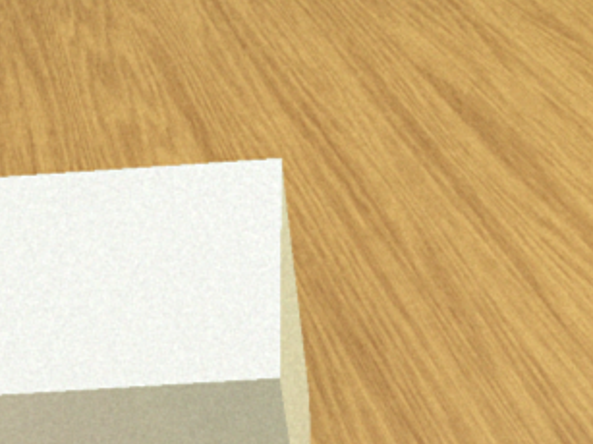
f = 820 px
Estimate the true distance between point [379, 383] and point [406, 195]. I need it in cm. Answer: Around 7.2cm, point to point.
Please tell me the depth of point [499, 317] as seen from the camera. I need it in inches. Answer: It's roughly 8.8in from the lens.
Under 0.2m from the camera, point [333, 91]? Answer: No.
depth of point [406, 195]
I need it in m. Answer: 0.262m, roughly.
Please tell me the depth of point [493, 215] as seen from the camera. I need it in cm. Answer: It's 25.2cm away.
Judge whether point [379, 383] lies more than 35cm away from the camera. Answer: No.
